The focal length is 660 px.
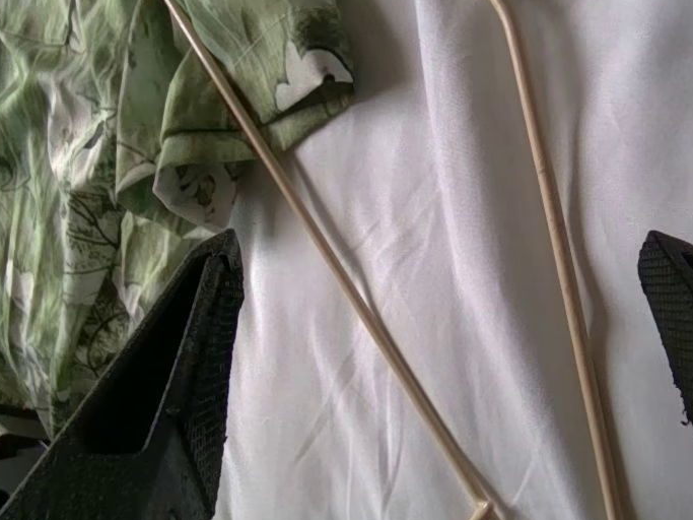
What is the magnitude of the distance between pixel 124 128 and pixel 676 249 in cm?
22.6

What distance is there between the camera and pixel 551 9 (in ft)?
0.508

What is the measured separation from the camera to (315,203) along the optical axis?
235mm

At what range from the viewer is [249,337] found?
0.930 feet

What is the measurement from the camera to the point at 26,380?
50.8cm

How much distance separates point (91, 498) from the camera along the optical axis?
7.0 cm

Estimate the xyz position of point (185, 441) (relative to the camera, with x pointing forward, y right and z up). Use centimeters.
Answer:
(8.2, -2.0, -2.2)

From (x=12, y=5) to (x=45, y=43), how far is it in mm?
33

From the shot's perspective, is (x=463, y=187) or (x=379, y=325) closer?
(x=463, y=187)

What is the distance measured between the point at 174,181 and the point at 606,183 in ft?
0.539

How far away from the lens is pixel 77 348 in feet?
1.225

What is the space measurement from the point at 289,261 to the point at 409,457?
8.5cm

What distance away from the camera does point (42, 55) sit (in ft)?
1.161

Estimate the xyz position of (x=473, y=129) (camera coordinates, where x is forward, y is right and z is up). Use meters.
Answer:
(0.177, 0.035, 0.035)

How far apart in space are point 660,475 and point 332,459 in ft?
0.430

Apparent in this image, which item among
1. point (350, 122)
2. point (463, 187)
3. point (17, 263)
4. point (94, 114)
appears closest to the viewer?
point (463, 187)

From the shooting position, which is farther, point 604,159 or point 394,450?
point 394,450

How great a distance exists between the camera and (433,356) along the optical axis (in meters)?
0.205

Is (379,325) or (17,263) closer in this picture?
(379,325)

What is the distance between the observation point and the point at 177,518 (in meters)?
0.078

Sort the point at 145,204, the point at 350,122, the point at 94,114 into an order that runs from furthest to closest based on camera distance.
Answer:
the point at 94,114 > the point at 145,204 > the point at 350,122

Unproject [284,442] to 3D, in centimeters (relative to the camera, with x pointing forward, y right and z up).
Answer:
(27.5, -2.5, -7.6)

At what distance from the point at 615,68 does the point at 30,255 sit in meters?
0.390
